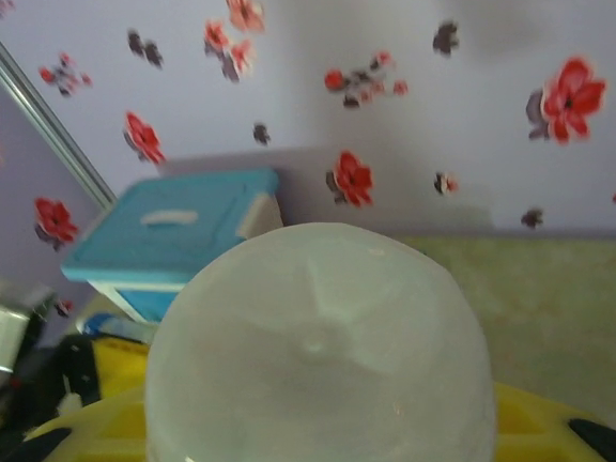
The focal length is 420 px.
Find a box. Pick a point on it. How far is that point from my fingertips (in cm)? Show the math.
Where the fingertips would meet: at (318, 378), depth ≈ 9.3 cm
Box: at (169, 226), depth ≈ 65.9 cm
Forward = object depth − fingertip depth = 65.9 − 9.3 = 56.6 cm
Right of the fingertips ≈ -22.6 cm
Down from the fingertips ≈ -2.0 cm
Distance = √(forward² + right² + down²) = √(56.6² + (-22.6)² + (-2.0)²) = 61.0 cm
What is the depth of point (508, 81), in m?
0.534
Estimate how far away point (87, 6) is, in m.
0.662
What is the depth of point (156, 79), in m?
0.715
